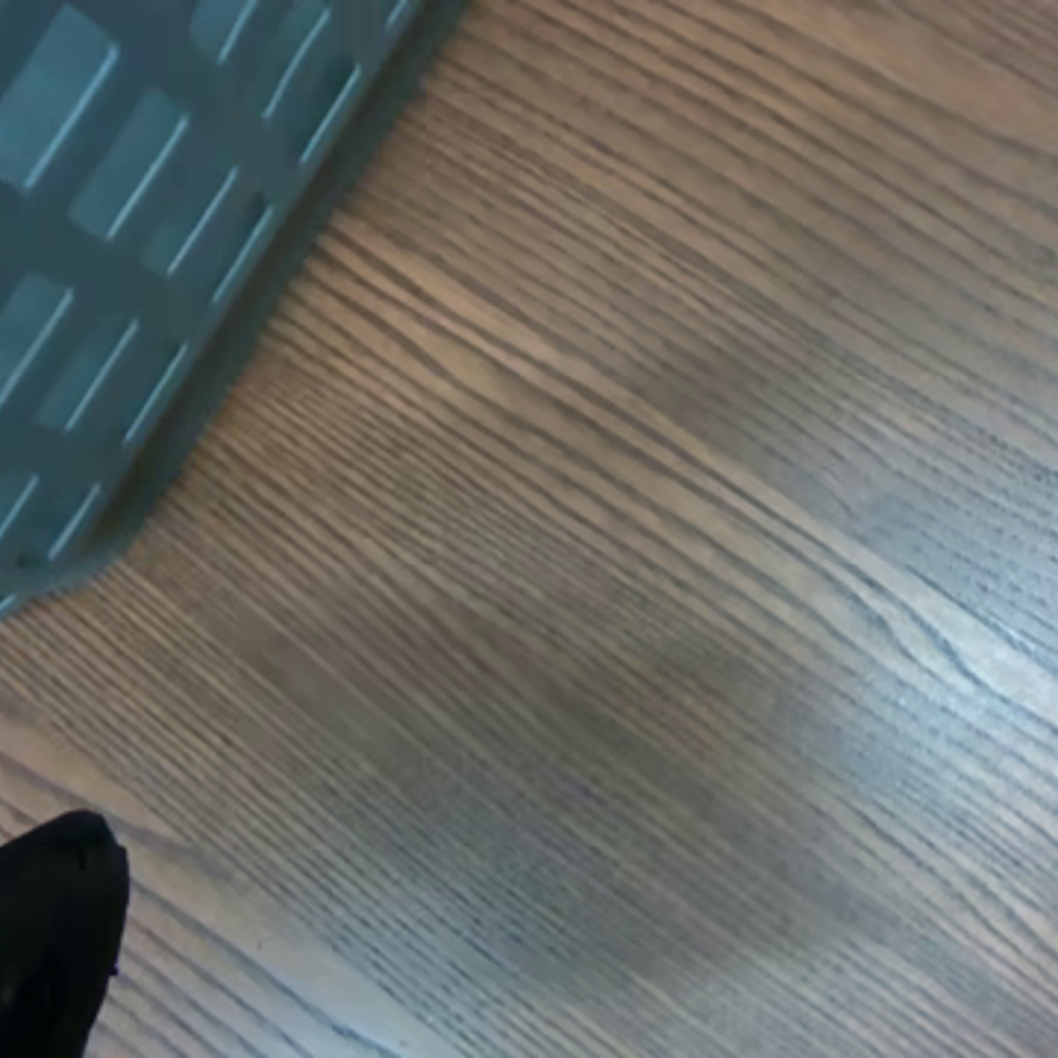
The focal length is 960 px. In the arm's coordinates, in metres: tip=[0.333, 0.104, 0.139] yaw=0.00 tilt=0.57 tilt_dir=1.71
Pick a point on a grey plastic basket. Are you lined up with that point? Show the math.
Grey plastic basket: at (10, 189)
Where the gripper would land: (664, 728)
Error right in the picture ~ -0.092 m
Error up in the picture ~ 0.088 m
Picture right, in the arm's axes = (cos(yaw), sin(yaw)) = (cos(0.00), sin(0.00)) = (1.000, 0.000)
Picture up, in the arm's axes = (-sin(yaw), cos(yaw)) = (0.000, 1.000)
Move = error right * picture right + error up * picture up = -0.092 * (1.000, 0.000) + 0.088 * (0.000, 1.000) = (-0.092, 0.088) m
Goal = tip + move = (0.333, 0.104) + (-0.092, 0.088) = (0.241, 0.192) m
Length of the move = sqrt((-0.092)**2 + 0.088**2) = 0.127 m
Lined up (within 0.02 m)? 0.127 >= 0.02, so no
